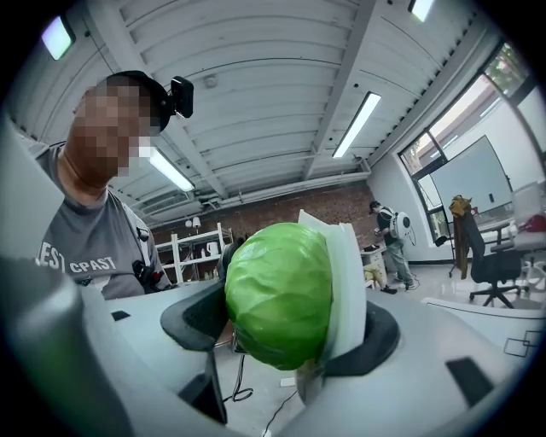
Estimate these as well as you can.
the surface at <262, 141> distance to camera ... 1.82m
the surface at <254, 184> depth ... 3.05m
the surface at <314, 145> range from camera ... 2.04m
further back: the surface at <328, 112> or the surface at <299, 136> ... the surface at <299, 136>
